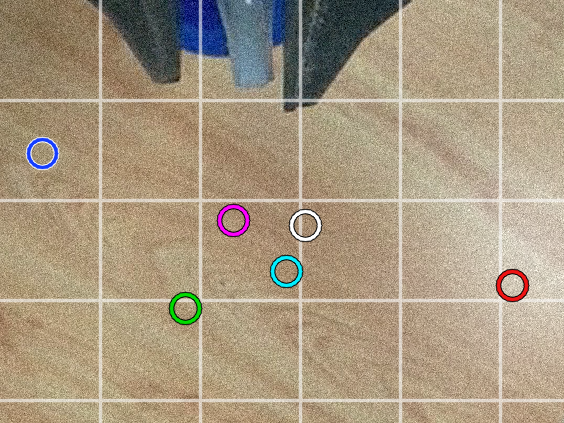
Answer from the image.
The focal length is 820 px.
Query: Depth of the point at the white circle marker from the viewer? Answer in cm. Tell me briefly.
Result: That's 42.9 cm.
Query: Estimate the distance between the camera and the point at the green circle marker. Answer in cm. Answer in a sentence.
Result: The point at the green circle marker sits about 44.0 cm away.
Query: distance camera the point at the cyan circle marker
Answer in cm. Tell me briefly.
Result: Estimated at 43.6 cm.
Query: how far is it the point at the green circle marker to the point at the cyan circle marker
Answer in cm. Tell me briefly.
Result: Close to 5.8 cm.
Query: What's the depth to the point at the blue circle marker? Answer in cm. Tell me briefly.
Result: Looks like 41.5 cm.
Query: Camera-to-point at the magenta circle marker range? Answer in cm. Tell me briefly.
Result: I'd estimate 42.8 cm.
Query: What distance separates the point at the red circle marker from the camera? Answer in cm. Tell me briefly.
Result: I'd estimate 44.1 cm.
